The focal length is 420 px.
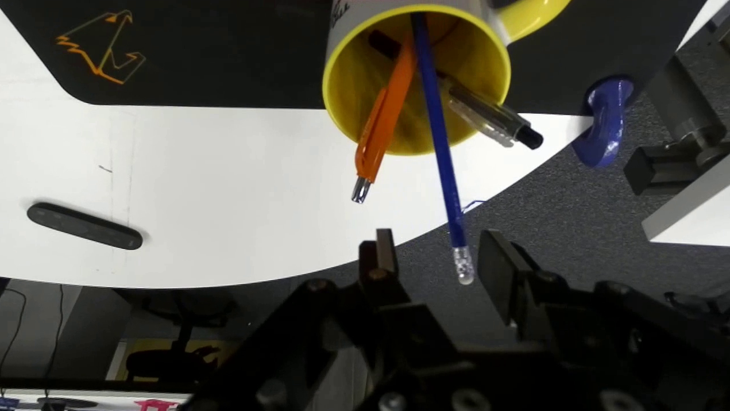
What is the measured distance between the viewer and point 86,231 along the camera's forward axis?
1.646ft

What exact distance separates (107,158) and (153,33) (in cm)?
17.2

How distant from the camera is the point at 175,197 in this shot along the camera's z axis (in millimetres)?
443

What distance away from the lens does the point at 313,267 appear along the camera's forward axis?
0.558 meters

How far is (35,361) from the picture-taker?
2.104m

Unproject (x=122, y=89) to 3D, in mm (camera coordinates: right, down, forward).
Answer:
(-186, -89, 323)

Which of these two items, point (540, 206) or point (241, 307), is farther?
point (241, 307)

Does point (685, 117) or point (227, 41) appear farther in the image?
point (685, 117)

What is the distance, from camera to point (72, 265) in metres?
0.591

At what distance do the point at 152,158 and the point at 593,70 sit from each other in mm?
372

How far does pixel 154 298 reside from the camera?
2905 millimetres

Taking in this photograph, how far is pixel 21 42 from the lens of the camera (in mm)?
297

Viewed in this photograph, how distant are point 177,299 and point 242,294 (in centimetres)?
46.9

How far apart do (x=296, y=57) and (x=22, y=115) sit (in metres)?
0.254

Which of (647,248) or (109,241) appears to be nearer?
(109,241)

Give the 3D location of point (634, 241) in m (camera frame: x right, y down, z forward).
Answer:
(1.240, 0.167, 1.926)

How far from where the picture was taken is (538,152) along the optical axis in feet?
1.171

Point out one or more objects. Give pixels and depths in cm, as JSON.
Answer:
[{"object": "yellow mug", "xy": [356, 84], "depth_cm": 20.4}, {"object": "blue pencil", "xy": [440, 143], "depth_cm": 16.9}]
